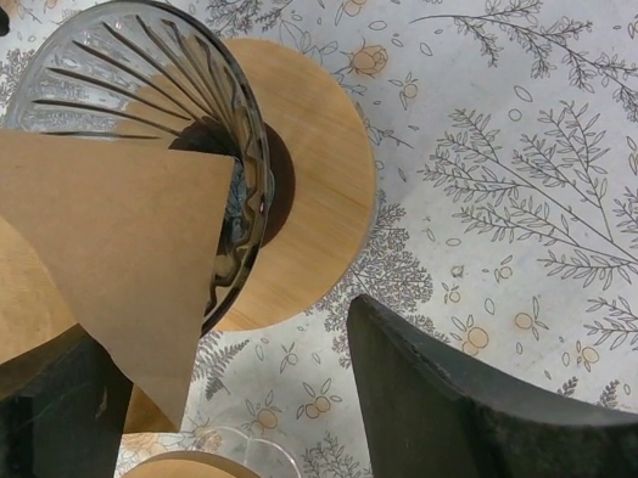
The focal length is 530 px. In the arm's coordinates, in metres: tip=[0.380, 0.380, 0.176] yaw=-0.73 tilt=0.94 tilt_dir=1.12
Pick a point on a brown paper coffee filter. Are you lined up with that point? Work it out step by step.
Brown paper coffee filter: at (113, 209)
Spot straight below the gripper: (243, 305)
Gap right in the picture ≈ -0.018 m
Gap up in the picture ≈ 0.026 m
Picture right, in the arm's axes = (cos(yaw), sin(yaw)) = (cos(-0.73), sin(-0.73)) = (0.745, -0.667)
Picture up, in the arm's axes = (-sin(yaw), cos(yaw)) = (0.667, 0.745)
Move = gap right · picture right + gap up · picture up = -0.018 · (0.745, -0.667) + 0.026 · (0.667, 0.745) = (0.004, 0.031) m
Goal = tip + move = (0.380, 0.380) + (0.004, 0.031) = (0.384, 0.411) m
Length of the move = √(0.004² + 0.031²) = 0.031 m
Lined up (within 0.02 m)? 0.031 ≥ 0.02, so no
